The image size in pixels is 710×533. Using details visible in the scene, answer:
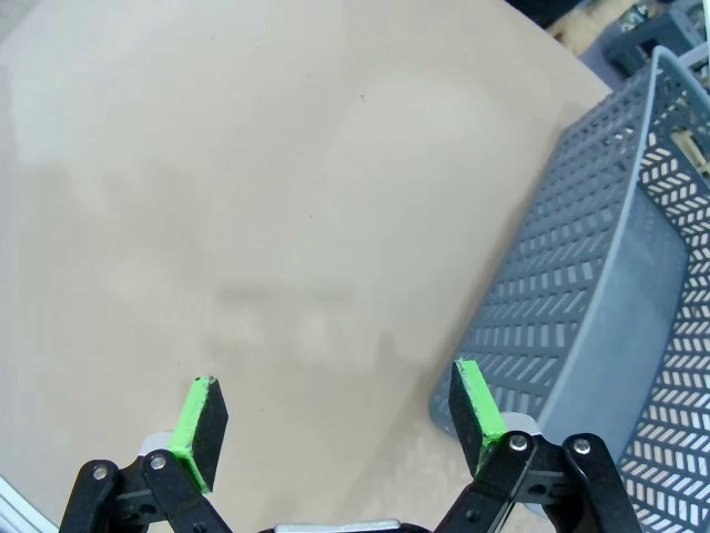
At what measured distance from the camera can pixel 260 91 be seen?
0.258m

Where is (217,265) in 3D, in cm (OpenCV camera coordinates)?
(-8.4, -0.7, 24.0)

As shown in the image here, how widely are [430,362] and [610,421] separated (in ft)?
0.603

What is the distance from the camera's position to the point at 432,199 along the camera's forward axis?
0.891 feet

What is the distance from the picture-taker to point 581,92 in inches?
12.49

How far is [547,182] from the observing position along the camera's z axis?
0.916 feet

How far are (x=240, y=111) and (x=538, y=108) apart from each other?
24.4cm

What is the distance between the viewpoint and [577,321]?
15.1 centimetres

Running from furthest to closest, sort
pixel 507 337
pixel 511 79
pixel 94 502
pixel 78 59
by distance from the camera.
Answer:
pixel 511 79, pixel 78 59, pixel 507 337, pixel 94 502

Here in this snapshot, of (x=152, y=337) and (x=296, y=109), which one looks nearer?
(x=152, y=337)

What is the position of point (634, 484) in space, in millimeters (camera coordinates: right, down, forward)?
(236, 175, 248)

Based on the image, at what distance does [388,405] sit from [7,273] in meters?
0.284

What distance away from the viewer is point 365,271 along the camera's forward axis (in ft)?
0.844

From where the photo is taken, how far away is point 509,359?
0.626 ft

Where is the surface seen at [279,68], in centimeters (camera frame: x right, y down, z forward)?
(-5.4, -15.1, 26.2)

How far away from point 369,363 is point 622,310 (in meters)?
0.228

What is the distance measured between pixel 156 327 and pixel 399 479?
7.31 inches

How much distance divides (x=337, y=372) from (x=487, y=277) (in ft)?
0.402

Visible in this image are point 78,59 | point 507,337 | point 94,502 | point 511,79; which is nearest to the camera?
point 94,502

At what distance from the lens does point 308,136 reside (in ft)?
0.854

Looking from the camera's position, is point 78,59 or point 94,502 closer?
point 94,502

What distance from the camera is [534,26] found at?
317mm

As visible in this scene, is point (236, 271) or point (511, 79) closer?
point (236, 271)
